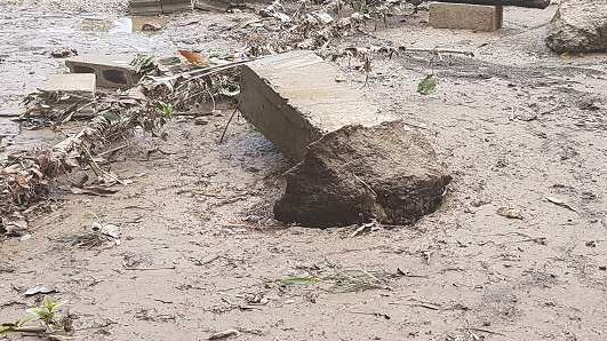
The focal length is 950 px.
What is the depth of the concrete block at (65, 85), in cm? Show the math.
Edge pixels: (40, 88), (97, 88)
Real span ≈ 28.3 cm
Apparent span = 97 - 40 = 57 px
Depth = focal length * real span / apparent span = 950 * 28.3 / 57 = 471.7 cm
